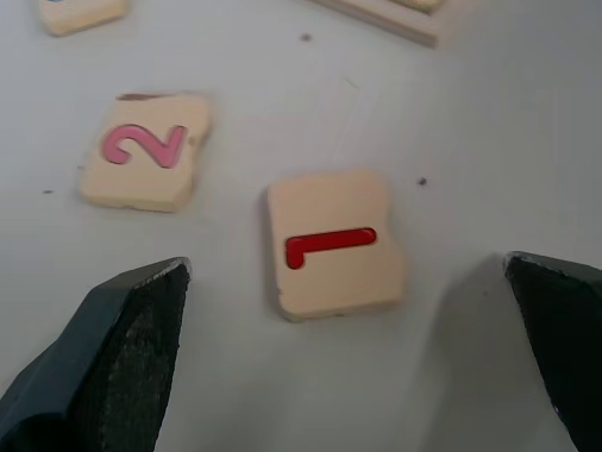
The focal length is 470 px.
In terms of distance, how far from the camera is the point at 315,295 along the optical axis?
0.100 metres

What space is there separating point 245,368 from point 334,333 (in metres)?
0.020

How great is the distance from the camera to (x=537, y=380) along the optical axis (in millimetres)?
94

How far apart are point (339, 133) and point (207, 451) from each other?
0.082 metres

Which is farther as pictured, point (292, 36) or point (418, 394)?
point (292, 36)

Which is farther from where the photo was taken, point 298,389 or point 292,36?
point 292,36

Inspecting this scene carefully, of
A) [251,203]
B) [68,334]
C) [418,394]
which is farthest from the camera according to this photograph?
[251,203]

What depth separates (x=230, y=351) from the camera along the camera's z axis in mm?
97

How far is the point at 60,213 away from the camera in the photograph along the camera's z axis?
115 millimetres

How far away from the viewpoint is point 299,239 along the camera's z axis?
0.106 metres

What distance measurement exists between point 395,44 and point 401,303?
8.4cm

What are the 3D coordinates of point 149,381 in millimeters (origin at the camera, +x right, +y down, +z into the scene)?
(-25, 25, 77)

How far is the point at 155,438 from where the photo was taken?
0.081 meters

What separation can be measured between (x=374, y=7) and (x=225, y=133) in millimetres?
69

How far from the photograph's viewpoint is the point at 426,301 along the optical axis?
0.335 feet

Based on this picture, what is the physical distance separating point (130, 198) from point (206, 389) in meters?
0.050

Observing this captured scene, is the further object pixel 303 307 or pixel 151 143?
pixel 151 143

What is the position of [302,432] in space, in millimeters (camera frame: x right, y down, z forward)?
(0, 39, 89)

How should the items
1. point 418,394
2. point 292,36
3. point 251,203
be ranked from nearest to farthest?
1. point 418,394
2. point 251,203
3. point 292,36

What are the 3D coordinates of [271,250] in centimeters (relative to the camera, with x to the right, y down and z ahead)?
(-0.7, 0.6, 10.9)

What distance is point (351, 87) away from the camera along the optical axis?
135 mm

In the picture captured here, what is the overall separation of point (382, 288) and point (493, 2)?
113mm

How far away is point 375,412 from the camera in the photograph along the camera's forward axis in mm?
91
